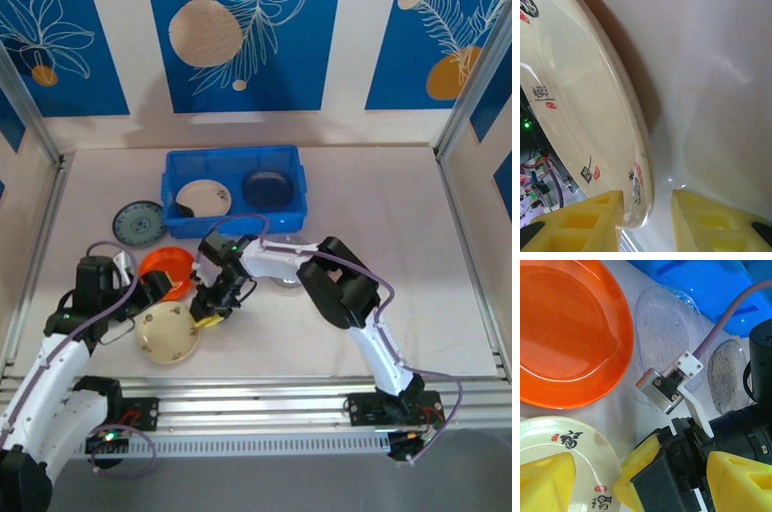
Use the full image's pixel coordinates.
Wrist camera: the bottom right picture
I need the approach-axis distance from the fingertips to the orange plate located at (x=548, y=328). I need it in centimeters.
It's 11.1 cm.
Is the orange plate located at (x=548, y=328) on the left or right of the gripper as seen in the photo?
Looks like left.
